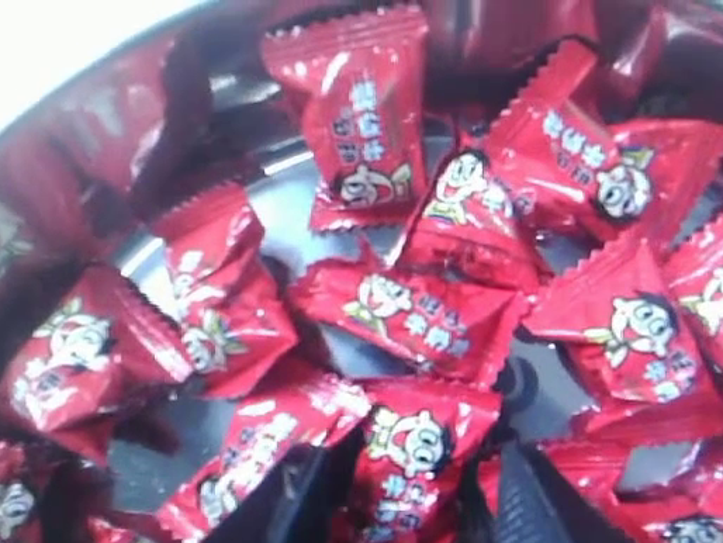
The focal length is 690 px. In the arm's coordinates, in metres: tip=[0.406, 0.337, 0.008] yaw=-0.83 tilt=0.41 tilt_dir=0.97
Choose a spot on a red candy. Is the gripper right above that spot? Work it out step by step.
Red candy: at (395, 528)
Spot straight below the gripper: (418, 488)
Error right in the image ≈ -0.004 m
Error up in the image ≈ -0.007 m
Image right, in the arm's axes = (cos(yaw), sin(yaw)) = (cos(-0.83), sin(-0.83)) = (0.675, -0.738)
Image up, in the arm's axes = (-sin(yaw), cos(yaw)) = (0.738, 0.675)
Move = error right · image right + error up · image up = -0.004 · (0.675, -0.738) + (-0.007) · (0.738, 0.675) = (-0.008, -0.002) m
Target = tip + move = (0.406, 0.337) + (-0.008, -0.002) = (0.398, 0.335) m
Length of the move = √((-0.008)² + (-0.002)²) = 0.008 m
Lined up (within 0.02 m)? 0.008 < 0.02, so yes
